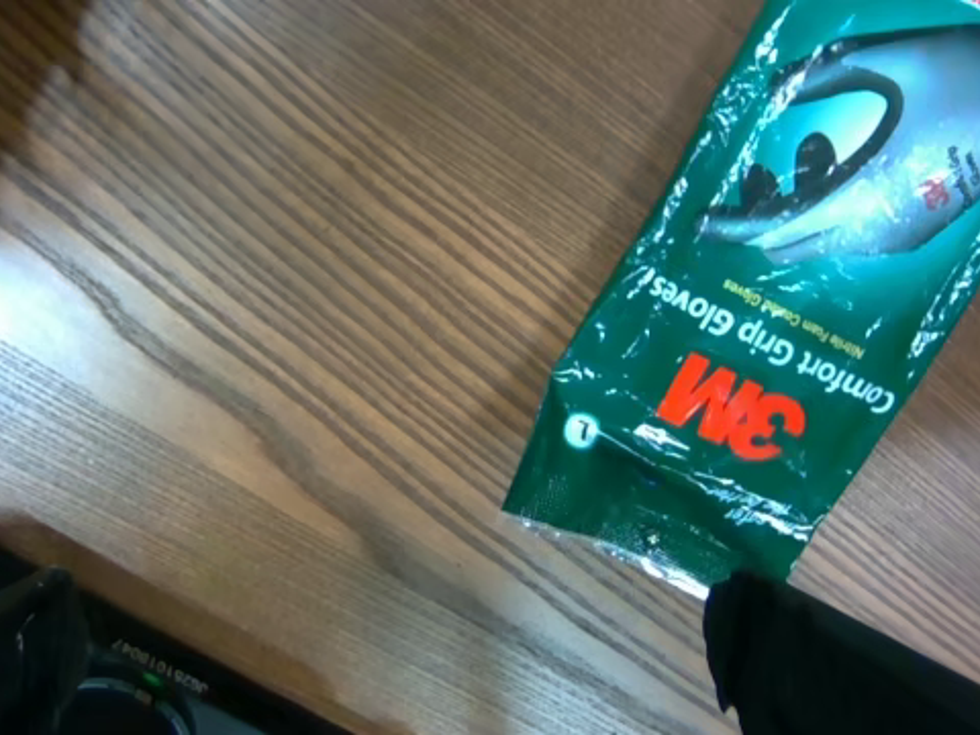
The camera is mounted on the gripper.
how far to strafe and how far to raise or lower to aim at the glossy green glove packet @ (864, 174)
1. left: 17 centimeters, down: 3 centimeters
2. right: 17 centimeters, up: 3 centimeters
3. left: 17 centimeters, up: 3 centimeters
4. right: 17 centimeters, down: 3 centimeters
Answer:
2. right: 17 centimeters, up: 3 centimeters
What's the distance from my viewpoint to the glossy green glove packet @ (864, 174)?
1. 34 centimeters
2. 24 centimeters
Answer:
2. 24 centimeters
